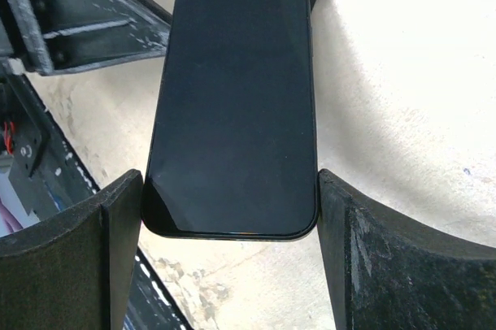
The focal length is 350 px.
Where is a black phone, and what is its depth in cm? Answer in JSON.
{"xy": [235, 93], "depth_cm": 15.4}
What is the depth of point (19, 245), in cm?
7.2
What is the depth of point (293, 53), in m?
0.158
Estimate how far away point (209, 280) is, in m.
0.263
